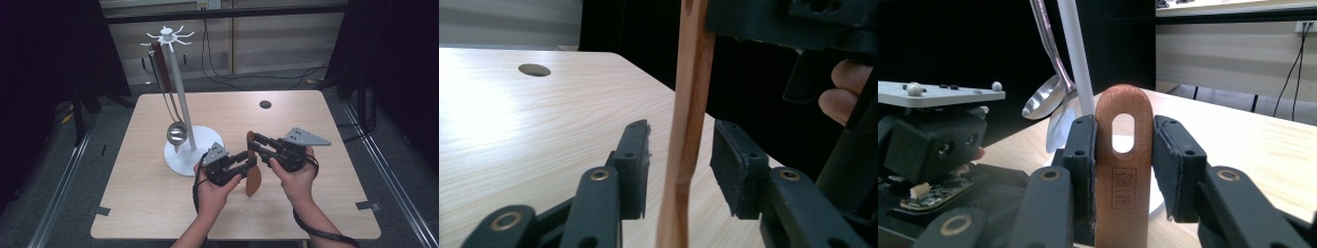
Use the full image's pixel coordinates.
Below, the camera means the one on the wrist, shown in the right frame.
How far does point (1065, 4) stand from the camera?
25.5 cm

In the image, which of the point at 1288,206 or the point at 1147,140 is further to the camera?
the point at 1288,206

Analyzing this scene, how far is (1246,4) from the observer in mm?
1165

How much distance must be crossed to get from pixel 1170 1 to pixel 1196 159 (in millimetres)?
1917

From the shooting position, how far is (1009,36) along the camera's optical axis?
2.637ft

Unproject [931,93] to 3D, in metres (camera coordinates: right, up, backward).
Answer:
(-0.082, 0.015, -0.123)

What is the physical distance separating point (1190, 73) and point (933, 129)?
1.687 metres

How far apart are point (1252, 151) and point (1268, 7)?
1.080 metres

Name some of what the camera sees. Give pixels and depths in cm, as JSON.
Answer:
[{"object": "handle", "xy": [1123, 177], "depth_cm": 9.7}]

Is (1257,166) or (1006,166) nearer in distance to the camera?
(1257,166)

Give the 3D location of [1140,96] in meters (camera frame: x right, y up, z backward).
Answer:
(0.017, 0.010, -0.094)

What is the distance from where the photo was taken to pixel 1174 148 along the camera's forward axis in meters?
0.077

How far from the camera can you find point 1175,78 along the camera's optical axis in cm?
172.1

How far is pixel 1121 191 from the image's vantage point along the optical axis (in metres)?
0.099

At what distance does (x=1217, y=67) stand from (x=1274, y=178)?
131.2cm

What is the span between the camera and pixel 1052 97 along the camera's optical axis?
0.969ft

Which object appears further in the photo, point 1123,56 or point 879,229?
point 1123,56

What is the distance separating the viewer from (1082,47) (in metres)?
0.281
